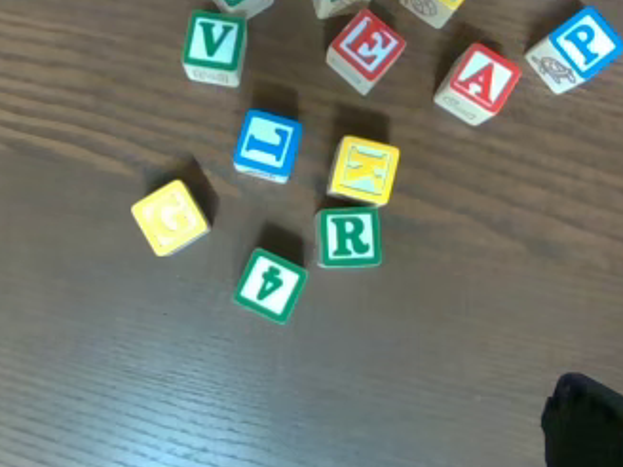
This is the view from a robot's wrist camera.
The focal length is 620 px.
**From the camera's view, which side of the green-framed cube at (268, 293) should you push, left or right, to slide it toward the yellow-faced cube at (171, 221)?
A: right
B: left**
A: right

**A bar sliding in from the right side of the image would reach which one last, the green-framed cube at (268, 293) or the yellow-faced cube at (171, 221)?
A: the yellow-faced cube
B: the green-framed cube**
A: the yellow-faced cube

